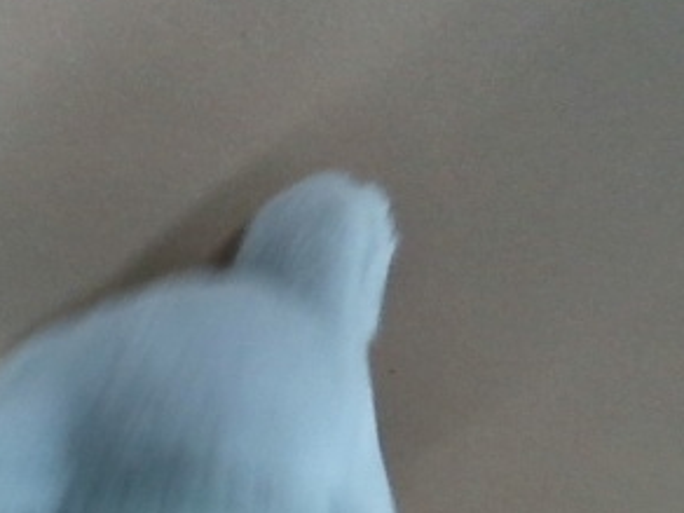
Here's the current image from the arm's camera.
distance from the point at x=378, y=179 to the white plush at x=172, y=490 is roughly 4 inches
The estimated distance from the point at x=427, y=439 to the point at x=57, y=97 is 5 inches.
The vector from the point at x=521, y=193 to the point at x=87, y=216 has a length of 4 inches.
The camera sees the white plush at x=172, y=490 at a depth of 6 inches.
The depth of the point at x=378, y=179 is 9 inches.
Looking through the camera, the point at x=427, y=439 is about 9 inches away.
